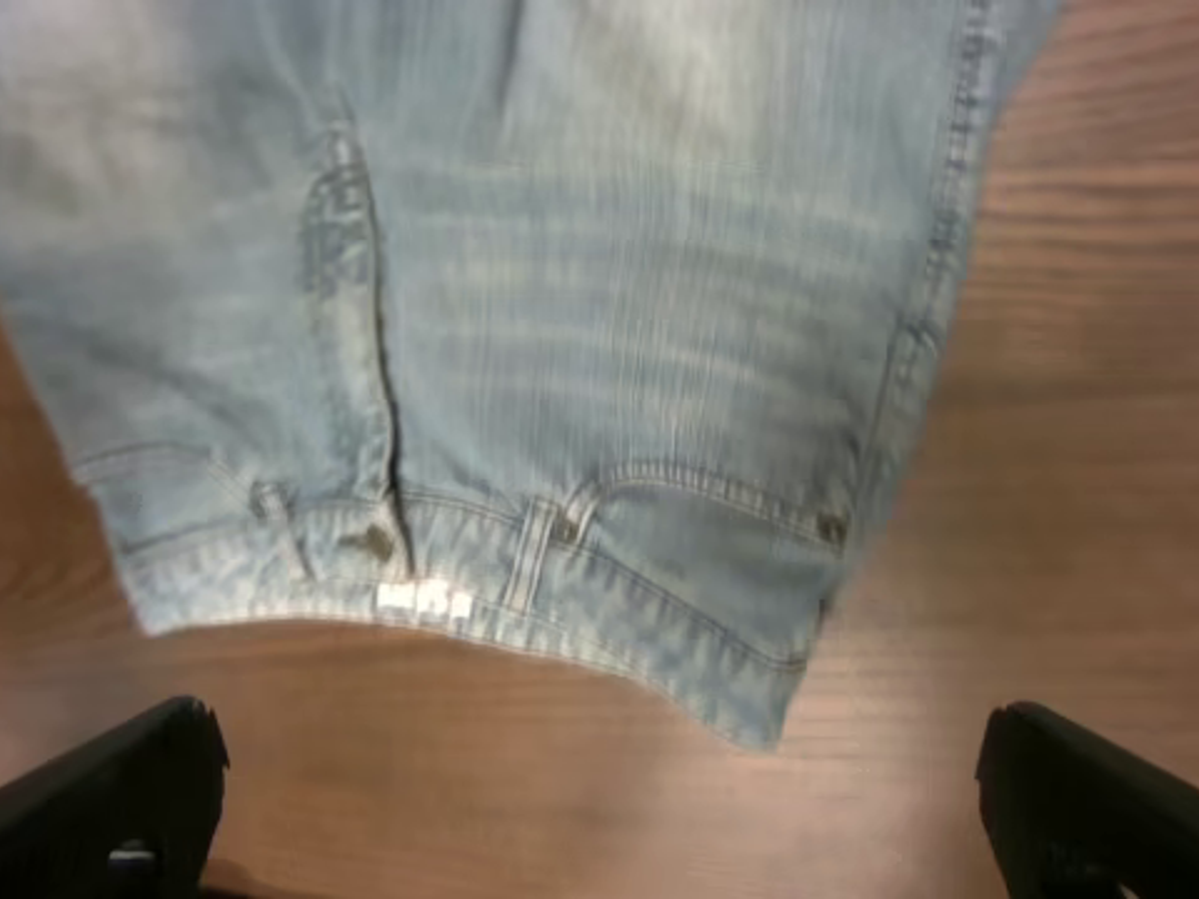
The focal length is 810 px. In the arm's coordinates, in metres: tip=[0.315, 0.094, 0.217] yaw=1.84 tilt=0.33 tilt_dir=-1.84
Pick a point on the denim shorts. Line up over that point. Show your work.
Denim shorts: pixel (465, 278)
Where the gripper would land: (775, 389)
Gap right in the picture ≈ -0.131 m
Gap up in the picture ≈ 0.038 m
Picture right, in the arm's axes = (cos(yaw), sin(yaw)) = (cos(1.84), sin(1.84)) = (-0.266, 0.964)
Picture up, in the arm's axes = (-sin(yaw), cos(yaw)) = (-0.964, -0.266)
Move = gap right × picture right + gap up × picture up = -0.131 × (-0.266, 0.964) + 0.038 × (-0.964, -0.266) = (-0.002, -0.136) m
Goal = tip + move = (0.315, 0.094) + (-0.002, -0.136) = (0.313, -0.042) m
Distance to move = √((-0.002)² + (-0.136)²) = 0.136 m
Lined up to begin with (within 0.02 m)? 0.136 ≥ 0.02, so no
